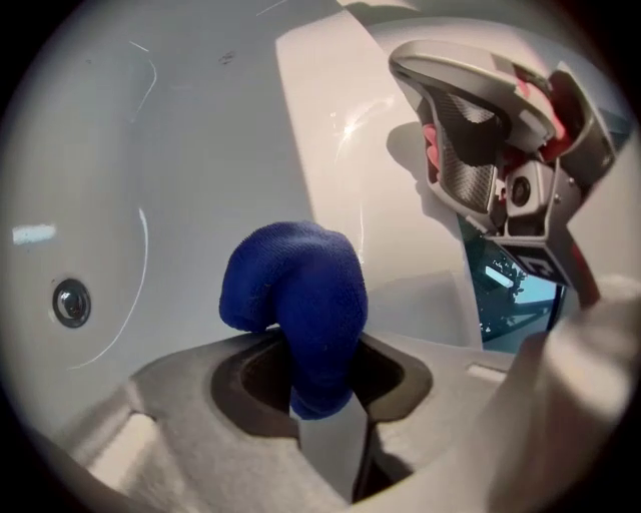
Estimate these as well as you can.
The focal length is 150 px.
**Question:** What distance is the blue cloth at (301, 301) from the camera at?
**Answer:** About 7.3 cm.

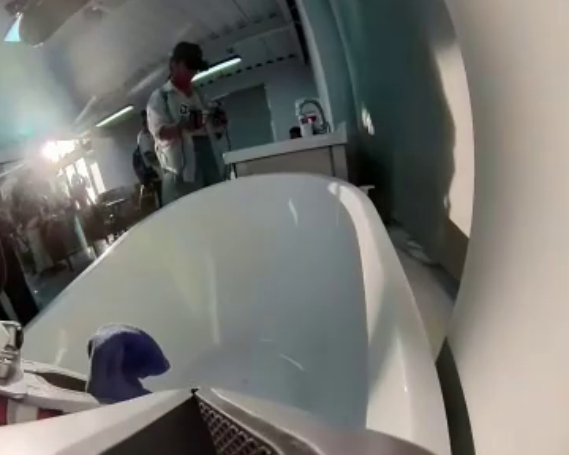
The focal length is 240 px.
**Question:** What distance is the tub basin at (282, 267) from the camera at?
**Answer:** About 78.4 cm.

